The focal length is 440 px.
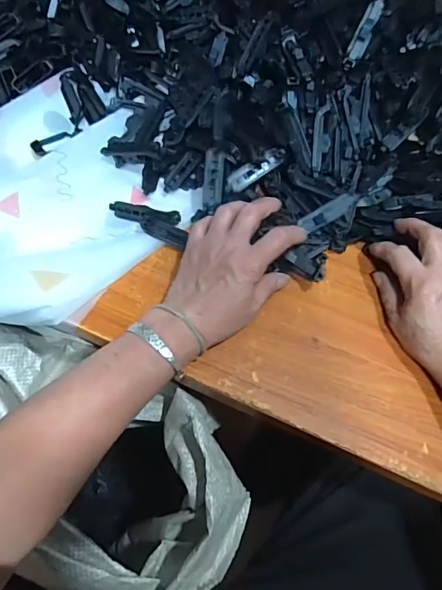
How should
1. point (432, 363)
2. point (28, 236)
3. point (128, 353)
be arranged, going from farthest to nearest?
point (28, 236) → point (432, 363) → point (128, 353)

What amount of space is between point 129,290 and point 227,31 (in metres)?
0.35

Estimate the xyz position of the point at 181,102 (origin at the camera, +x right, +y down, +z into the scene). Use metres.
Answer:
(-0.045, -0.220, 0.495)

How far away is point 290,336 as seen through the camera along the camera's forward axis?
423mm

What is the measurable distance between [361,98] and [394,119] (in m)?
0.04

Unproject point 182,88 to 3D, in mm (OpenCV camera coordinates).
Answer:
(-46, -246, 515)

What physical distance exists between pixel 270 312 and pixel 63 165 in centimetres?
26.9

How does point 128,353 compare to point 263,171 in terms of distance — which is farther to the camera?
point 263,171

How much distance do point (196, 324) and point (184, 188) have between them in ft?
0.62

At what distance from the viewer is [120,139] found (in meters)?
0.50

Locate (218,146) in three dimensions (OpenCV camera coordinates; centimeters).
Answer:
(-0.3, -15.3, 44.6)

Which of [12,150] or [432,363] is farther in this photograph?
[12,150]

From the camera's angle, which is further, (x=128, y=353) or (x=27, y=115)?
(x=27, y=115)

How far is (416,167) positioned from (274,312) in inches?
9.69

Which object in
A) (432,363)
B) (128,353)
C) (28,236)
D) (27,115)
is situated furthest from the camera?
(27,115)

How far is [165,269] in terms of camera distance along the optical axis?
1.476 feet

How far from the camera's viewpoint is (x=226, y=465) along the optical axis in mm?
426

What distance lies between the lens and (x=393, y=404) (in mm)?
401

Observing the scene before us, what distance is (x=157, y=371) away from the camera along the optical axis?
13.62 inches

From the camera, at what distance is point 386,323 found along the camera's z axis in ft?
1.42

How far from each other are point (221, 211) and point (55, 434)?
0.23 m

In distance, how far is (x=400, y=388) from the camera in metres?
0.41

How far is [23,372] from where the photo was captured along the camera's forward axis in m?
0.51
